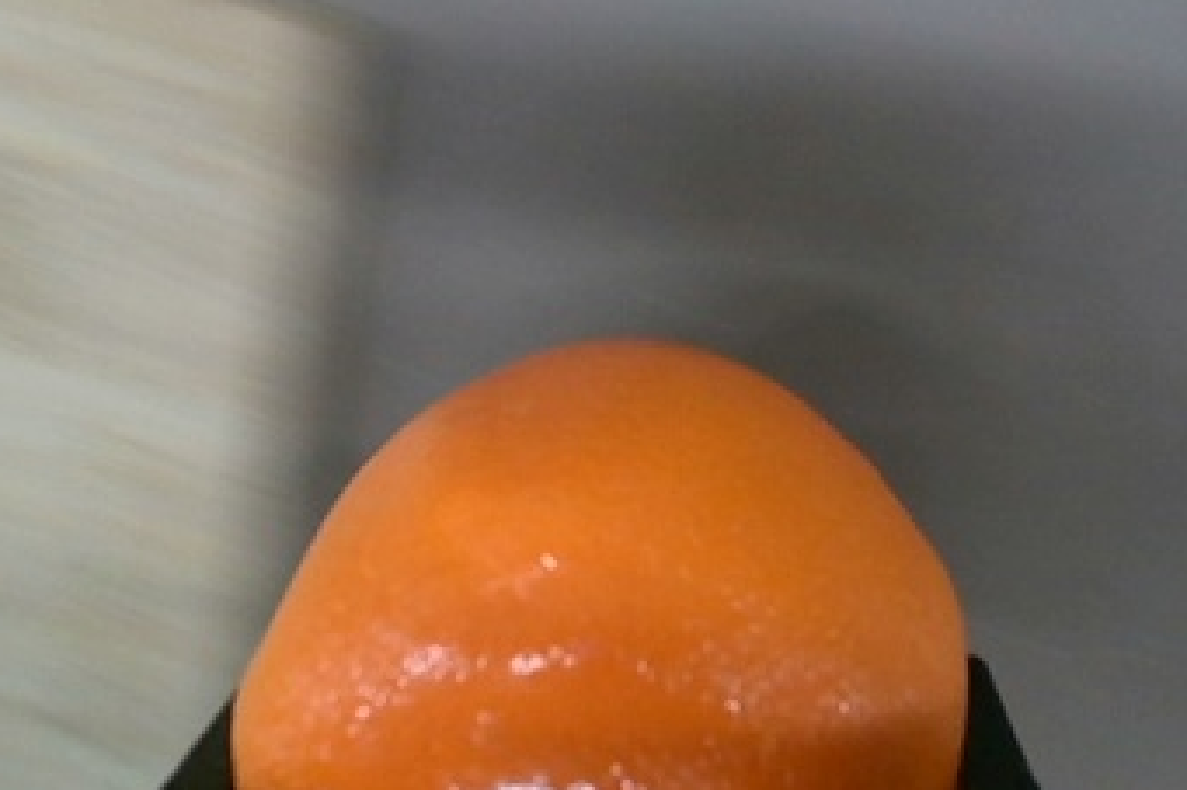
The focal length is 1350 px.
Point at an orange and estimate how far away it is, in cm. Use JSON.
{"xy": [596, 743], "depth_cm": 11.0}
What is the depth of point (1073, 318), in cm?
24.4
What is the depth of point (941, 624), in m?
0.13
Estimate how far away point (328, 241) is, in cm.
24.5
